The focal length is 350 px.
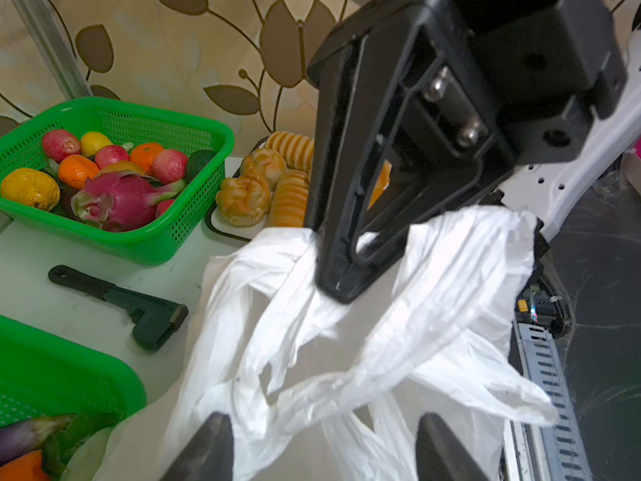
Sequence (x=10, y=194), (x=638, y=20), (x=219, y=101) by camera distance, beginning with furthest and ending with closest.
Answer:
1. (x=219, y=101)
2. (x=10, y=194)
3. (x=638, y=20)

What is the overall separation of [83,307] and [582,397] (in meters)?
0.622

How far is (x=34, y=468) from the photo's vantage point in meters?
0.334

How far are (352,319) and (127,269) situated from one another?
0.504 metres

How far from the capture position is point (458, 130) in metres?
0.119

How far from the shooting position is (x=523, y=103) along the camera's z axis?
0.372ft

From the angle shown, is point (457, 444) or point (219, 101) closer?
point (457, 444)

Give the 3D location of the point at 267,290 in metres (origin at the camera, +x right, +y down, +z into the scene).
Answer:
(-0.017, 0.015, 0.113)

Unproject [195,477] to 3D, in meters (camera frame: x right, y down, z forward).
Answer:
(-0.025, 0.044, 0.072)

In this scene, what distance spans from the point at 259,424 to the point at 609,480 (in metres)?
0.411

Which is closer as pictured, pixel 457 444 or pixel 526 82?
pixel 457 444

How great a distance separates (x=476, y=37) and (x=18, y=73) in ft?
2.630

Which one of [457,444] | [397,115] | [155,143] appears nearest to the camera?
[457,444]

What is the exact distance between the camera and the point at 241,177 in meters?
0.578

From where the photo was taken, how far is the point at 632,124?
0.997 ft

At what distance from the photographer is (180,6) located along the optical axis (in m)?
0.587

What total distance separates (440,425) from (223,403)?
0.059 m

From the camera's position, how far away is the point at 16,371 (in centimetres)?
40.2

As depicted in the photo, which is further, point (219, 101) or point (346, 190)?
point (219, 101)

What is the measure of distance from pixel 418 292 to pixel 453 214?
2.7cm

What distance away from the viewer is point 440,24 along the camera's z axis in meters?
0.099

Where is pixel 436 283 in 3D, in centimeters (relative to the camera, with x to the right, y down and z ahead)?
(3.5, 1.2, 10.7)

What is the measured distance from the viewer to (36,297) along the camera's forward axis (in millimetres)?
501
